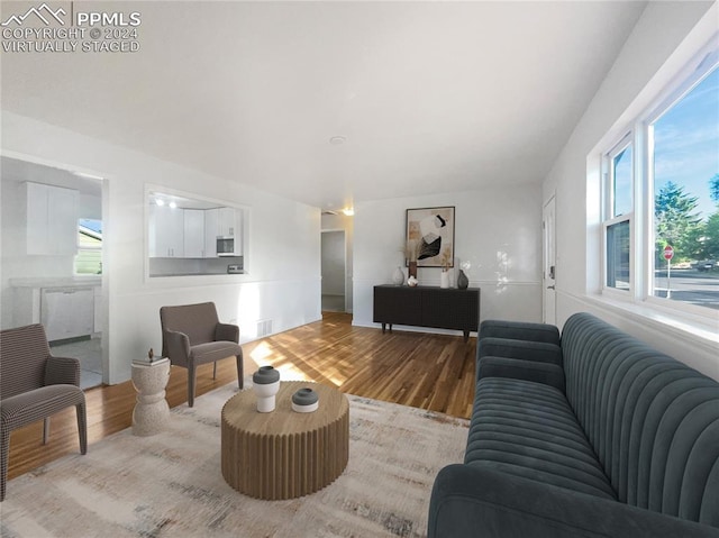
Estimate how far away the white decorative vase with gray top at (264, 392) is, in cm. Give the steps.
Edges: (265, 365), (265, 413)
Physical size ≈ 27.4 cm
Size in pixels = 413 - 365 = 48 px
Focal length ≈ 300 px
Depth = focal length * physical size / size in pixels = 300 * 27.4 / 48 = 171.2 cm
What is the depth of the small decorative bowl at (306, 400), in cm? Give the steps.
Edges: (291, 400), (318, 400)
Physical size ≈ 15.7 cm
Size in pixels = 318 - 291 = 27 px
Depth = focal length * physical size / size in pixels = 300 * 15.7 / 27 = 174.4 cm
